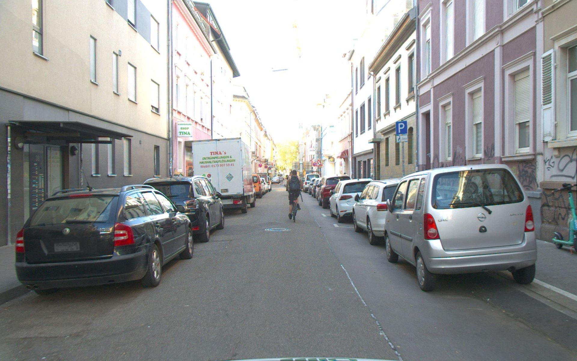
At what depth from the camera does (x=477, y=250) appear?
645 centimetres

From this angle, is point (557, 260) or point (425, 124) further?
point (425, 124)

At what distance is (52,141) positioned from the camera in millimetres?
12773

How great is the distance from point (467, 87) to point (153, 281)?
39.1 feet

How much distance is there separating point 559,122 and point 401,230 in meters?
4.65

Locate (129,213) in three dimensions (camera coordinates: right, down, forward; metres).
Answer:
(-2.20, 0.46, 6.51)

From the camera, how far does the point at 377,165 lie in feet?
102

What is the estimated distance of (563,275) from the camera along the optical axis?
7.11 metres

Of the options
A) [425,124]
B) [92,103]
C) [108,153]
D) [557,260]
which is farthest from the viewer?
[425,124]

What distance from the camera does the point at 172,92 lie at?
26.0 meters

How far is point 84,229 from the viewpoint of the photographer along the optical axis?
20.4 feet

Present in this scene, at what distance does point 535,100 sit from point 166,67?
18.6 m

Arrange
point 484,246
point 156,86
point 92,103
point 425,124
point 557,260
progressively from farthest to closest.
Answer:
1. point 156,86
2. point 425,124
3. point 92,103
4. point 557,260
5. point 484,246

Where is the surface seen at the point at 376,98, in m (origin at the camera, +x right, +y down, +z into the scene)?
(5.43, -4.89, 31.58)

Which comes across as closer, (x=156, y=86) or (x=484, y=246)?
(x=484, y=246)

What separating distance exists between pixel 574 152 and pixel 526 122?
2979 millimetres

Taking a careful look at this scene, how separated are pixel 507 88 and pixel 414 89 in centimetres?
931

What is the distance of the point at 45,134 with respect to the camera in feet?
37.7

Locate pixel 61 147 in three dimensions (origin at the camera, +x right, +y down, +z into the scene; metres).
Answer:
(-6.46, -0.79, 13.54)

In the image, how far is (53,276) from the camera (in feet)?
19.9

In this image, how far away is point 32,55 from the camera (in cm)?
1185

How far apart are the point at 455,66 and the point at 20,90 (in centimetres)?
1291
